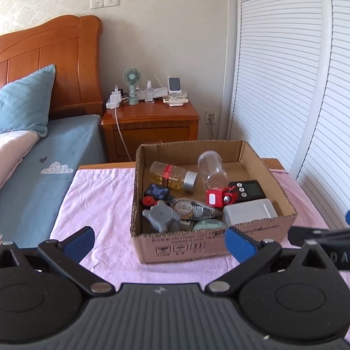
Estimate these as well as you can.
the depth at the wooden nightstand at [151, 124]? In centimeters, please. Answer: 92.1 cm
Where along the depth axis is the red toy at [220, 198], counting from the camera? In centimeters, please. Answer: 32.4 cm
Estimate the camera's range to the bed at [28, 172]. In centimeters, please. Answer: 58.5 cm
What's the camera's distance to the amber bottle at [173, 176]? In centimeters, please. Answer: 37.2 cm
